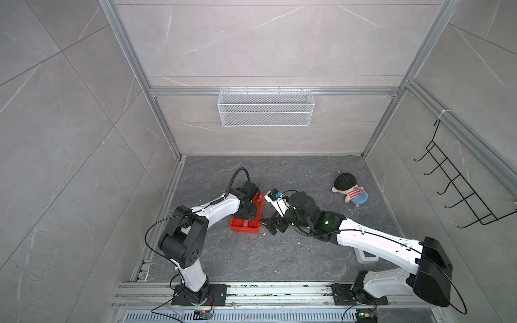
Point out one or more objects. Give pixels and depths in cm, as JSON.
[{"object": "white wire mesh basket", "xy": [298, 111], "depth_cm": 90.0}]
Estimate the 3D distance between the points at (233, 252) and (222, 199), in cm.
36.6
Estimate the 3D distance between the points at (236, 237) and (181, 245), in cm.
44.8
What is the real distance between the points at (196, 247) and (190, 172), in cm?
73.5
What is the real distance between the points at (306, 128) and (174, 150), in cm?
81.9
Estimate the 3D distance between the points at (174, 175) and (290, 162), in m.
0.718
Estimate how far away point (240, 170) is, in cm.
77.3
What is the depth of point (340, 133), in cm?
116.0
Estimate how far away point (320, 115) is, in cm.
105.6
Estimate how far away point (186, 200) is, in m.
1.040
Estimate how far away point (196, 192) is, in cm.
105.3
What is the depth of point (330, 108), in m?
1.034
